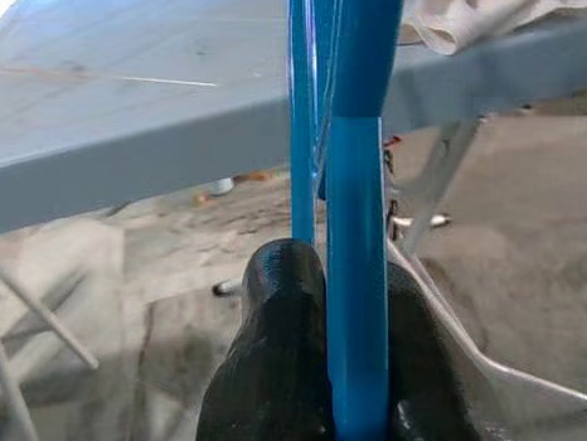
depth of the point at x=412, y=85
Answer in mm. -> The depth is 276 mm.
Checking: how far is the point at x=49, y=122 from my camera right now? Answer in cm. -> The camera is 27.9 cm from the point at x=49, y=122.
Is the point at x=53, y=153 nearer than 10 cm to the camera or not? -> No
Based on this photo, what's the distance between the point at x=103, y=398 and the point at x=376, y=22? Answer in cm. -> I get 110.6 cm.
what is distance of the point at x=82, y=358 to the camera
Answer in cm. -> Roughly 106.4 cm.
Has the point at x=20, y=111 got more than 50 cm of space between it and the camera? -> No
